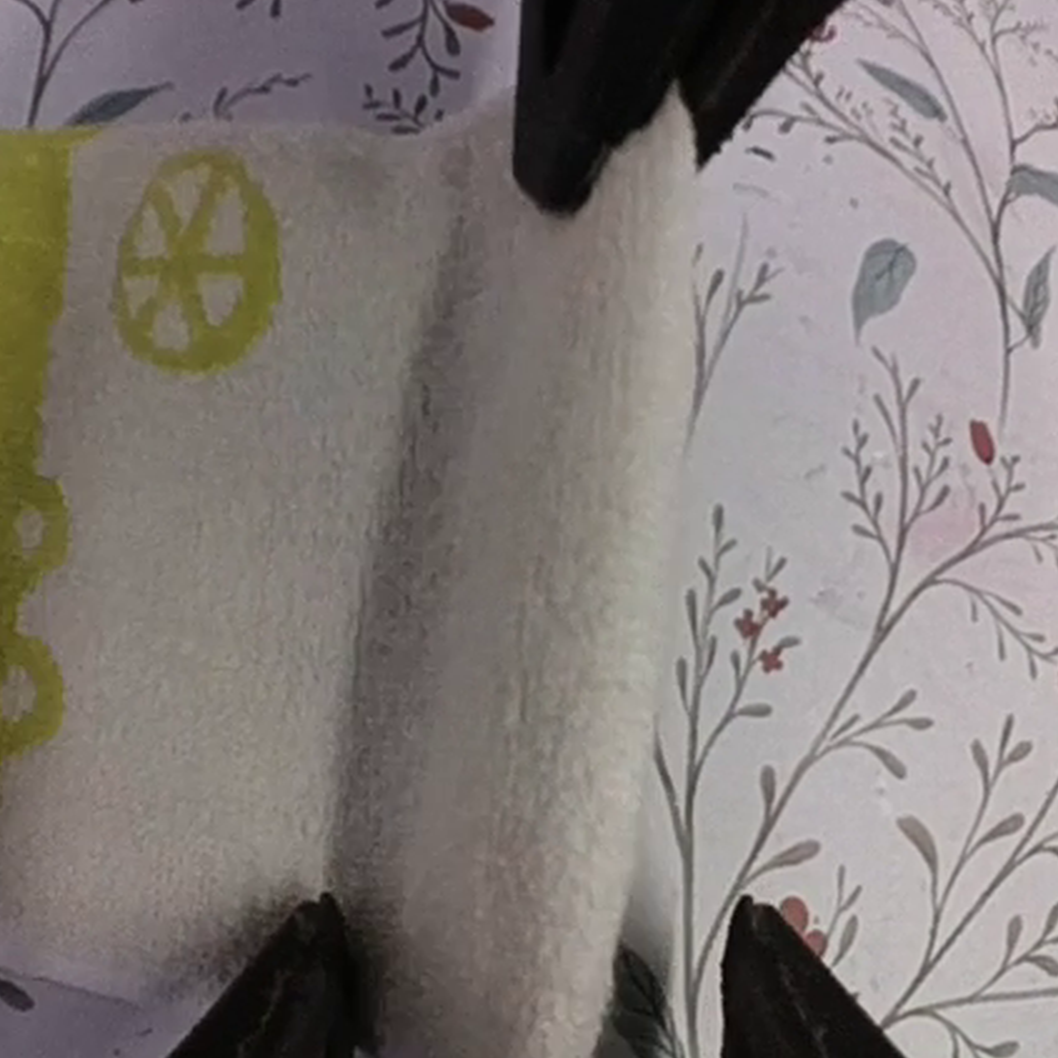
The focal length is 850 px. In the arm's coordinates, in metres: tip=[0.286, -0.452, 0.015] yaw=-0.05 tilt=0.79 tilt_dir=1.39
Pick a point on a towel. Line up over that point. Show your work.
Towel: pixel (211, 473)
Where the gripper would land: (538, 943)
Offset right in the picture ≈ -0.044 m
Offset up in the picture ≈ 0.060 m
Picture right, in the arm's axes = (cos(yaw), sin(yaw)) = (cos(-0.05), sin(-0.05)) = (0.999, -0.050)
Picture up, in the arm's axes = (-sin(yaw), cos(yaw)) = (0.050, 0.999)
Move = offset right * picture right + offset up * picture up = -0.044 * (0.999, -0.050) + 0.060 * (0.050, 0.999) = (-0.041, 0.062) m
New position = tip + move = (0.286, -0.452) + (-0.041, 0.062) = (0.245, -0.390) m
Distance to move = sqrt((-0.041)^2 + 0.062^2) = 0.074 m
Already lined up (within 0.02 m)? 0.074 >= 0.02, so no
